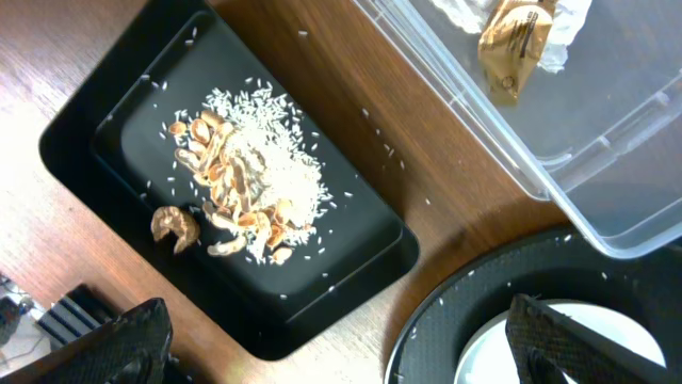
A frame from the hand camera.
1. Determine whether the gold wrapper or the round black tray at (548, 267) is closer to the gripper's fingertip.
the gold wrapper
